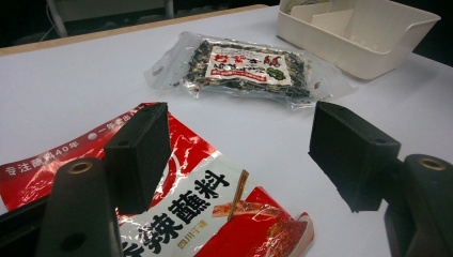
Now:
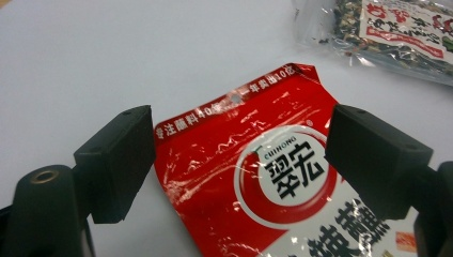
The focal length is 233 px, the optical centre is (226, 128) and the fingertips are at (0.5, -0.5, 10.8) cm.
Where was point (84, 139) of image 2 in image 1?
out of view
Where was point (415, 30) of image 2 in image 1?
[248, 67]
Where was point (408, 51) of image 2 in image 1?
[238, 81]
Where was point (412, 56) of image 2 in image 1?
[241, 83]
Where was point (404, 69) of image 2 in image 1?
[236, 92]
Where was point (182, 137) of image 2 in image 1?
[34, 173]
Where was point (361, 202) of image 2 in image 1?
[193, 192]
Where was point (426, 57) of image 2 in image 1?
[253, 82]
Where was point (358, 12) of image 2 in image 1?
[207, 61]
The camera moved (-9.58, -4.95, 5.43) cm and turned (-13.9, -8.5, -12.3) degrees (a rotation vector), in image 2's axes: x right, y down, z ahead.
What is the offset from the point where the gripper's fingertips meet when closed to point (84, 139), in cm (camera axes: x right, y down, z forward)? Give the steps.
Same point in image 1: out of view, so can't triangulate
Estimated depth ≈ 15.7 cm
Right of the camera = (x − centre x) × depth / focal length = (84 − 226) × 15.7 / 233 = -9.6 cm
Down from the camera = (y − centre y) × depth / focal length = (139 − 128) × 15.7 / 233 = 0.7 cm
From the fingertips = (right, down, depth) − fingertips = (-9.6, 0.7, 15.7) − (0.5, -0.5, 10.8) = (-10.1, 1.2, 4.9) cm
Between the fingers? no
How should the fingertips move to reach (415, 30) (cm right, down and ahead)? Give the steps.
Same point in image 1: (248, 67)
Lens distortion: small
Corrected for the turn = (248, 67) rotated by (13.9, 8.5, 12.3) degrees = (309, 10)
Disparity in x = 309 − 415 = -106 px
Pixels from centre = 309 − 226 = 83 px
Depth = (focal length × move right − pixels from centre × move ahead) / disparity = (233 × (-9.58) − 83 × 5.43) / (-106) = (-2232.14 − 450.69) / (-106) = -2682.83 / (-106) = 25.3 cm
Right of the camera ≈ 20.7 cm
Down from the camera ≈ -10.8 cm
From the fingertips = (right, down, depth) − fingertips = (20.7, -10.8, 25.3) − (0.5, -0.5, 10.8) = (20.2, -10.3, 14.5) cm
Between the fingers? no
